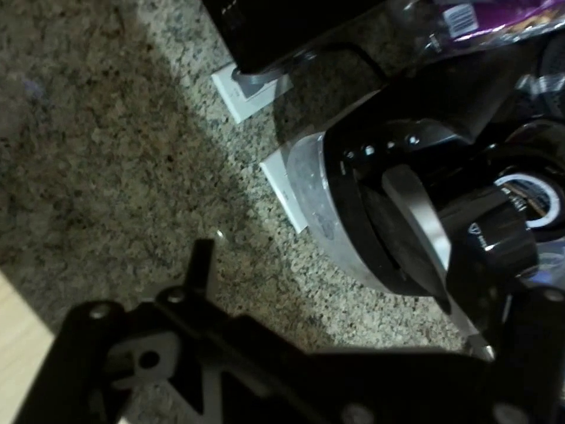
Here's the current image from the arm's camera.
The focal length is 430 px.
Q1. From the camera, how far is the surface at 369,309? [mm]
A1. Roughly 693 mm from the viewpoint.

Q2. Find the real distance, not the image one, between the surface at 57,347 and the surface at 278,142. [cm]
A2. Somewhere around 51.9 cm.

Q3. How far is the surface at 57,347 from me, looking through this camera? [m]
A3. Looks like 0.091 m.

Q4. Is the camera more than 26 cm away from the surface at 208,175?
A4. Yes

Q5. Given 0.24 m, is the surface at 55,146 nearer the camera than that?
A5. No

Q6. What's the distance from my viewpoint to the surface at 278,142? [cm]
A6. Depth: 59.3 cm.

